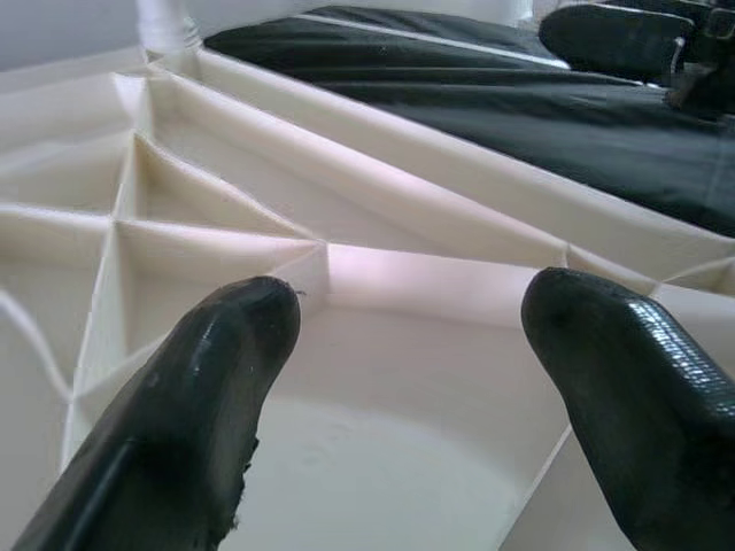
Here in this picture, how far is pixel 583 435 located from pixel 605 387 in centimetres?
1.1

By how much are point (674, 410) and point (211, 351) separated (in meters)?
0.06

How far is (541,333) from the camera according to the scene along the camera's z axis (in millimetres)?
94

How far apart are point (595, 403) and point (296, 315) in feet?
0.20

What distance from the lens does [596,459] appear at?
7.5 centimetres

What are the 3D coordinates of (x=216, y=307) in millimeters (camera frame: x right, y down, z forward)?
(-25, 6, 76)

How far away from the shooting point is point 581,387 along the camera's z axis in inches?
3.15

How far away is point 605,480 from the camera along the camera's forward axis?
0.237 feet

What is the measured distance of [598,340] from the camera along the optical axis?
2.92 inches

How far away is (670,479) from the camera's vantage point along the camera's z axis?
0.06 meters

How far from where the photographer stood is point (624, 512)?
0.07 metres

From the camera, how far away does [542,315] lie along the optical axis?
0.09 m

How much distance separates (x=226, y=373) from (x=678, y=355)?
0.06 m

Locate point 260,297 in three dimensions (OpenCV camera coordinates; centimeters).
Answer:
(-2.0, 0.5, 8.5)

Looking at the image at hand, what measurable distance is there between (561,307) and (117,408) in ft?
0.23

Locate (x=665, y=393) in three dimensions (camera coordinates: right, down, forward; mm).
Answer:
(38, 16, 61)

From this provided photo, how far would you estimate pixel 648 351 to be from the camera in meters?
0.07
